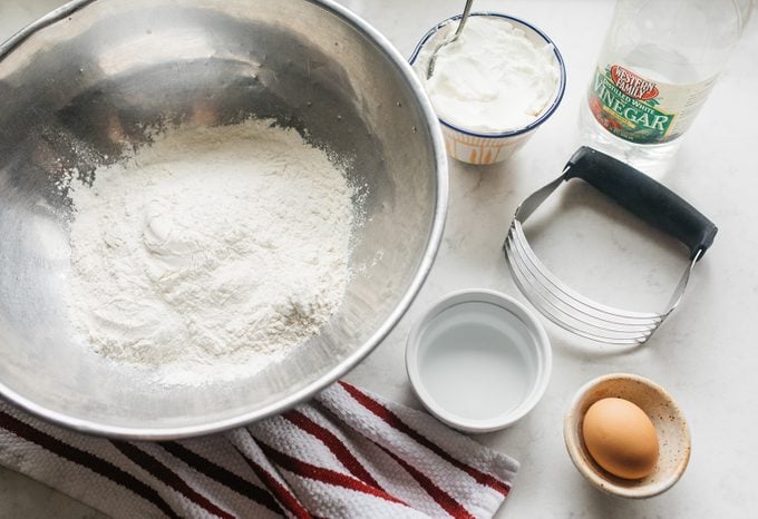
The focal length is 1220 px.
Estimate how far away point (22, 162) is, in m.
0.753
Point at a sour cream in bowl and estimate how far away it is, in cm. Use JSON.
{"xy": [489, 84], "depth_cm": 77.8}
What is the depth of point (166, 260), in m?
0.726
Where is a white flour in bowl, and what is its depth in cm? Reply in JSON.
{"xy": [209, 252], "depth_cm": 72.6}
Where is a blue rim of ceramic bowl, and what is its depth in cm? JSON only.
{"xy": [523, 23], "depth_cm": 78.4}
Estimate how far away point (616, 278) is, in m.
0.789
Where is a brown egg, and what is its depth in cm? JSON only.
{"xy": [621, 438], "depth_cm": 69.6}
